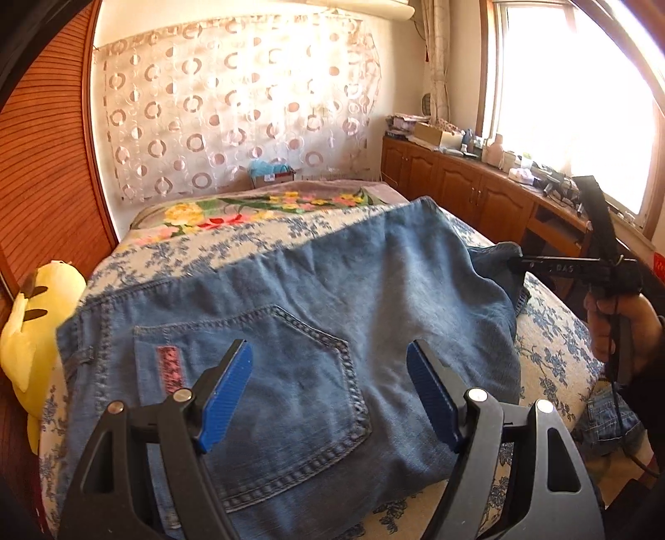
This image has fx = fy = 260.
### Estimate the camera's range to point (381, 142).
207.2 centimeters.

### I want the depth gap: how far behind point (271, 331) is point (358, 288)?
4.7 centimeters.

### What's the extra depth of point (266, 210) beyond point (443, 374)?
104.6 centimeters.

### Compute the depth of point (353, 102) in camera coordinates.
174.3 centimeters.

### Find the depth of point (496, 273).
28.5 centimeters.

